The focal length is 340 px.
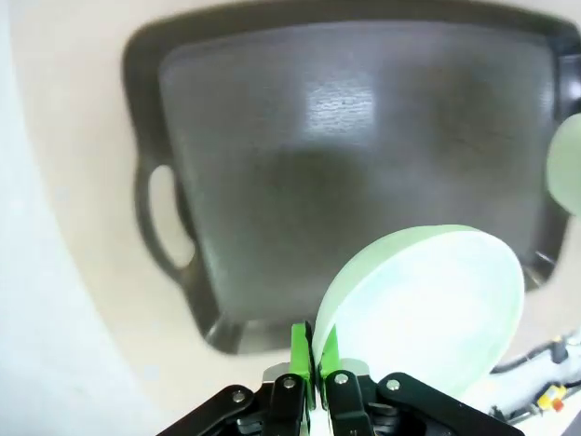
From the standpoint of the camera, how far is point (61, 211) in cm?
23.8

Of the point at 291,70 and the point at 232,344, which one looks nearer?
the point at 291,70

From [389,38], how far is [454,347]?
0.219 m

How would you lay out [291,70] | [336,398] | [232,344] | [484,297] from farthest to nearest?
[232,344] → [291,70] → [484,297] → [336,398]

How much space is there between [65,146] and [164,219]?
101mm

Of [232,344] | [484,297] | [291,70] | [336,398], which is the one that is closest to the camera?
[336,398]

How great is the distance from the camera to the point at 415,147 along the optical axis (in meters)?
0.271

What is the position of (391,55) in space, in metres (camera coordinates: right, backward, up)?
(0.077, -0.230, 0.124)

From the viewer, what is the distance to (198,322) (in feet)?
1.010

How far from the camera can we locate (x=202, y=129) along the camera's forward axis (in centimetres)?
23.3

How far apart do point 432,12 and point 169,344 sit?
390 millimetres

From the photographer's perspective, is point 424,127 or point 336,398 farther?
point 424,127

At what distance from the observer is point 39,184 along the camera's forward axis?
0.225 m

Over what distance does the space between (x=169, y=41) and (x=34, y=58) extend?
4.39 inches

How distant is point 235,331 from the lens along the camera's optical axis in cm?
32.1

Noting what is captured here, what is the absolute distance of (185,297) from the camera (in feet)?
0.960

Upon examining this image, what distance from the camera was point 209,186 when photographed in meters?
0.254

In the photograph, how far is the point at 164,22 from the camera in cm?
19.4

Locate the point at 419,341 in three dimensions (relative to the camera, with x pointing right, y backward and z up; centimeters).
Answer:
(7.4, -17.6, -7.0)

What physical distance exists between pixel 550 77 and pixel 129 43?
402mm

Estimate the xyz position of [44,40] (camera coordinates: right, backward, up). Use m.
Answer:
(-0.183, -0.178, 0.133)

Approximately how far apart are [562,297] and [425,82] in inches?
19.86

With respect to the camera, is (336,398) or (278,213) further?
(278,213)
